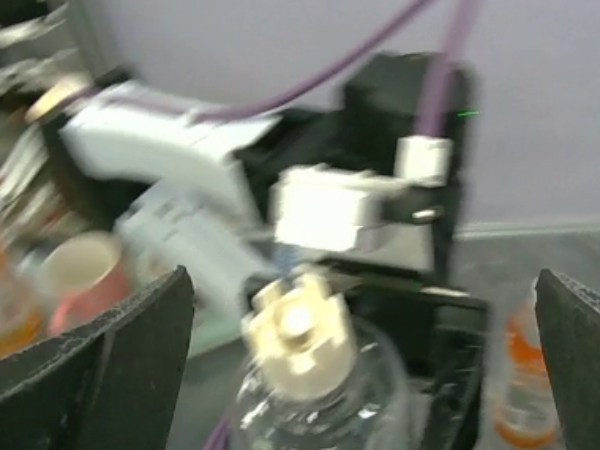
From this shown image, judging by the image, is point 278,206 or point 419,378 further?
point 419,378

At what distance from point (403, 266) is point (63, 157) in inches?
13.13

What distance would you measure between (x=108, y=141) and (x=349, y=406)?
33.0cm

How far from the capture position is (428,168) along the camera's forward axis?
0.768 ft

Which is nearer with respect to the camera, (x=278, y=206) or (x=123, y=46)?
(x=278, y=206)

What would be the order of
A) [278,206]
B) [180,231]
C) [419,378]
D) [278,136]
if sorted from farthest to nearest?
[180,231] > [278,136] > [419,378] > [278,206]

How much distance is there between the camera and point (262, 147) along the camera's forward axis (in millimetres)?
396

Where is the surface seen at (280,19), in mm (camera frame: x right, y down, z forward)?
(-21, -229, 686)

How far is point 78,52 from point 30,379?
2.260ft

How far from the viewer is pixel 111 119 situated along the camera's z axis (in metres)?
0.47

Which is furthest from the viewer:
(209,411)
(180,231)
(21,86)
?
(21,86)

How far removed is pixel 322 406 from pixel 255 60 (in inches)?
22.86

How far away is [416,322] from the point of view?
0.27 metres

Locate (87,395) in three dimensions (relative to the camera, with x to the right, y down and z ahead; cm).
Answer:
(-3.2, 2.6, 9.9)

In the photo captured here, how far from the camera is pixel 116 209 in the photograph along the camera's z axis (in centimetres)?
54.2

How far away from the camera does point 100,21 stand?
703 mm

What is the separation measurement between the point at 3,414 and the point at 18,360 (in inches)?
0.88

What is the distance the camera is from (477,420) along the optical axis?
29.8 centimetres

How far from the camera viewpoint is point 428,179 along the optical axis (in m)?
0.23

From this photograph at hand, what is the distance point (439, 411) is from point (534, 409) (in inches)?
12.74

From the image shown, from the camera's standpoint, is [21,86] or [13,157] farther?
[21,86]

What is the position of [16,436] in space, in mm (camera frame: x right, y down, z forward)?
(-34, 26, 80)

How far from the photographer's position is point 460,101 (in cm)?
28.7
